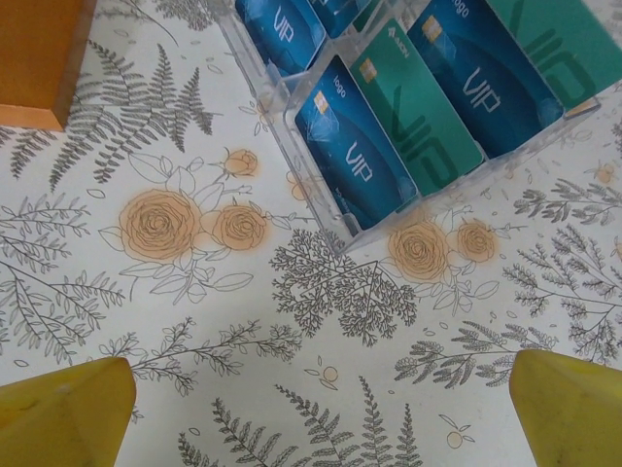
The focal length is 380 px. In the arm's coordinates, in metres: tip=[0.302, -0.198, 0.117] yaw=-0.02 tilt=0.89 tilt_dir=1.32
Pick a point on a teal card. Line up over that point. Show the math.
Teal card: at (432, 141)
Going straight down, the gripper lands at: (265, 385)
Error right in the picture ≈ 0.068 m
Error up in the picture ≈ 0.106 m
Picture right, in the arm's axes = (cos(yaw), sin(yaw)) = (cos(-0.02), sin(-0.02)) = (1.000, -0.020)
Picture up, in the arm's axes = (-sin(yaw), cos(yaw)) = (0.020, 1.000)
Move = error right × picture right + error up × picture up = 0.068 × (1.000, -0.020) + 0.106 × (0.020, 1.000) = (0.070, 0.105) m
Target = tip + move = (0.302, -0.198) + (0.070, 0.105) = (0.372, -0.093) m
Distance to move = √(0.070² + 0.105²) = 0.126 m
Lined up to begin with (within 0.02 m)? 0.126 ≥ 0.02, so no
